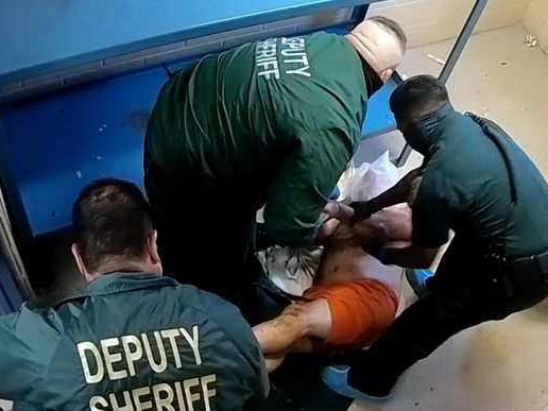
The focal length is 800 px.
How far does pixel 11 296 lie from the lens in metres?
1.96

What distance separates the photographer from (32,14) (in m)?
1.72

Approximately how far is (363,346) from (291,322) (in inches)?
17.3

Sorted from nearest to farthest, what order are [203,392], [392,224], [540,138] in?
[203,392], [392,224], [540,138]

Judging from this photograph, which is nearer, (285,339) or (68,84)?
(285,339)

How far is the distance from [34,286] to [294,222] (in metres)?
0.86

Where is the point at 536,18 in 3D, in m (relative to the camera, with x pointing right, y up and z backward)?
(1.06, 0.75, -3.18)

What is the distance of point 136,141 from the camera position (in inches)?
90.6

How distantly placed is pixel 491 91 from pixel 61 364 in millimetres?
2189

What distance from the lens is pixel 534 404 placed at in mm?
2305

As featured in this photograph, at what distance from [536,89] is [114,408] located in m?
2.29

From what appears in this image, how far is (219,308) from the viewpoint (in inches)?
57.3

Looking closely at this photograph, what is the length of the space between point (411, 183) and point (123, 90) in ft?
3.08

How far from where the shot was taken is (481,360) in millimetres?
2402

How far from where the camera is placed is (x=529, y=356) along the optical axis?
2.43 metres

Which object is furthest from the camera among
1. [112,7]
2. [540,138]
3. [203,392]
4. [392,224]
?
[540,138]

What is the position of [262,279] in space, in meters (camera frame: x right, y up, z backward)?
(-0.03, -0.21, -2.27)

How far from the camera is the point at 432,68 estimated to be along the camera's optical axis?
3.02 m

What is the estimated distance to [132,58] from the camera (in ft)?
7.96

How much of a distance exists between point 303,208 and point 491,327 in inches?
37.6

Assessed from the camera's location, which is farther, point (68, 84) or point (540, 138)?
point (540, 138)

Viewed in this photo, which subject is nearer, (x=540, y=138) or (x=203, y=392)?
(x=203, y=392)

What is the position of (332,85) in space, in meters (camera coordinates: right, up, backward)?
(0.13, 0.27, -1.79)
